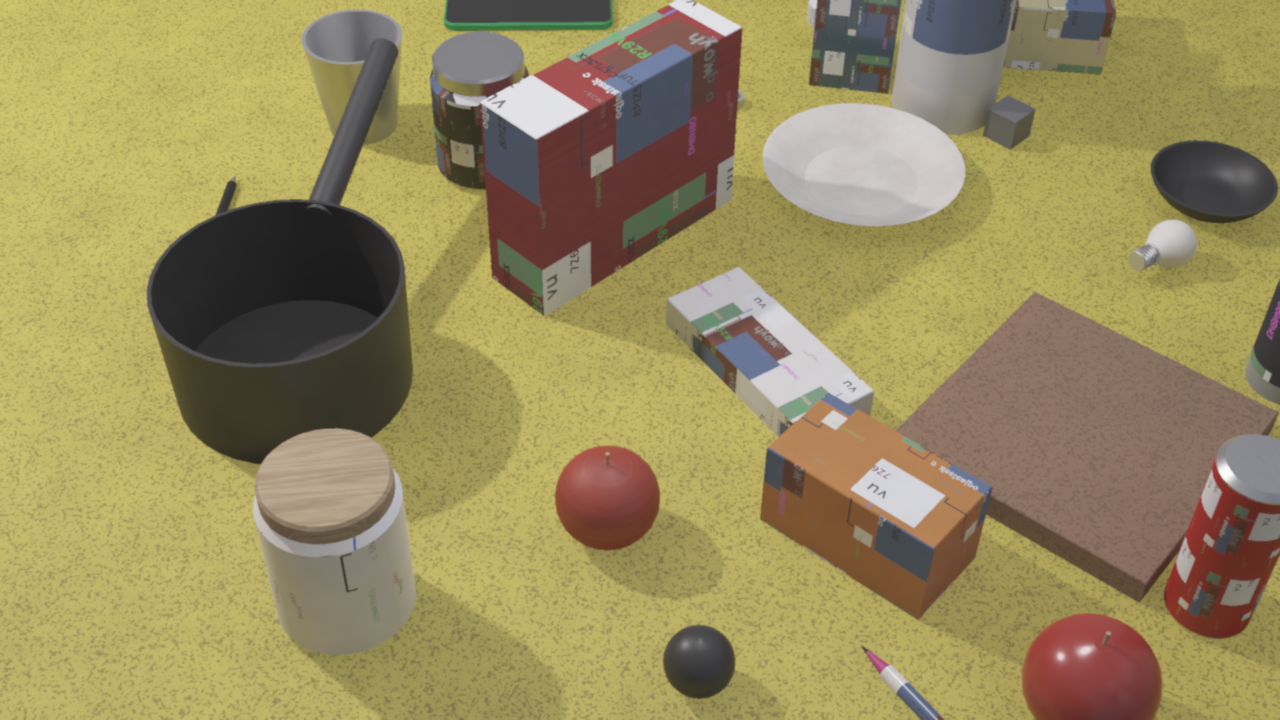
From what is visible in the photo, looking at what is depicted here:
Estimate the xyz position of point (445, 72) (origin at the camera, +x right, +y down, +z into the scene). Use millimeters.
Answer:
(-149, -220, 1229)

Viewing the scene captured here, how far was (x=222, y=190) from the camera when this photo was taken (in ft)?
4.239

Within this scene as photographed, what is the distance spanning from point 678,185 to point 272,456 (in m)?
0.428

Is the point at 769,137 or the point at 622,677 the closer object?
the point at 622,677

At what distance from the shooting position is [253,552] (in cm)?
102.6

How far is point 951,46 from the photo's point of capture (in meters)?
1.299

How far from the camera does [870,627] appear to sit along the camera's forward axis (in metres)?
0.990

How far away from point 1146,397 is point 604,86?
0.433m

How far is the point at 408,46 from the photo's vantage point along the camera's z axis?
4.741 feet

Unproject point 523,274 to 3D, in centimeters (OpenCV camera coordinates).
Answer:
(-8.6, -6.3, 118.0)

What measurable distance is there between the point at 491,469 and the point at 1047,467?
1.211 feet

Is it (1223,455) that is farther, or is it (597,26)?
(597,26)

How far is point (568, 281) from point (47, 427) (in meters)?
0.378

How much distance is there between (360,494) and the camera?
906 mm

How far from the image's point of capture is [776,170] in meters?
1.291

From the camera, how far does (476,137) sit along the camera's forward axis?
125.3cm

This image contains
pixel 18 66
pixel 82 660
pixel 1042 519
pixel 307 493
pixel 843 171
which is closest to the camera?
pixel 307 493
